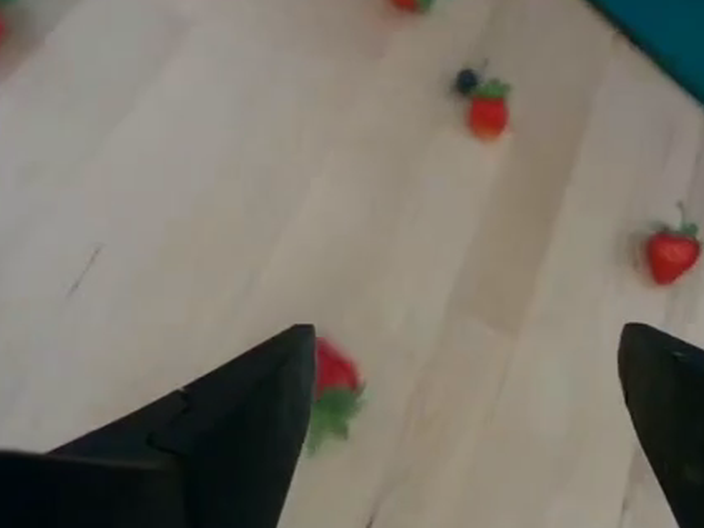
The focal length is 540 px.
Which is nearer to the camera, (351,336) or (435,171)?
(351,336)

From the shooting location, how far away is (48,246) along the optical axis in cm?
24.1

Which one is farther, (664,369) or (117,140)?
(117,140)

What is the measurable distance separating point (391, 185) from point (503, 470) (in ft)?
0.532

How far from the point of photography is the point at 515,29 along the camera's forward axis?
1.157 ft

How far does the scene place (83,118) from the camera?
25.9 cm

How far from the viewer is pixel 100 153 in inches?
10.13

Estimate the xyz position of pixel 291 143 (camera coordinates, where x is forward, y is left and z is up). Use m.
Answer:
(0.285, 0.031, 0.063)

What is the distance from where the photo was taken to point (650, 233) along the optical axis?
0.342 metres

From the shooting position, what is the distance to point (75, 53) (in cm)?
26.5

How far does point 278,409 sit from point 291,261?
0.184 meters

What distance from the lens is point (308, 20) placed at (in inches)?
12.08

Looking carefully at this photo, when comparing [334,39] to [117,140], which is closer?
[117,140]

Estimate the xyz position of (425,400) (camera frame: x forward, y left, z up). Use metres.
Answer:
(0.270, -0.038, -0.069)

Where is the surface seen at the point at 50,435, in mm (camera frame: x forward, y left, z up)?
(224, 118, -68)

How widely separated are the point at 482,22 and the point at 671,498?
0.334m

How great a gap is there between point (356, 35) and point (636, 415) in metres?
0.281

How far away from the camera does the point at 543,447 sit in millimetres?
281

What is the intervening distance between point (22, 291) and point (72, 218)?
0.036 m

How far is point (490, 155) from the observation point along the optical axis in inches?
12.61

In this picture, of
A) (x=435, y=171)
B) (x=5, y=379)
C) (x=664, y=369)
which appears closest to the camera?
(x=664, y=369)

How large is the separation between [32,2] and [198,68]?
0.077 m

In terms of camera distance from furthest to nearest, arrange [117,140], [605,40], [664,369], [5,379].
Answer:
1. [605,40]
2. [117,140]
3. [5,379]
4. [664,369]
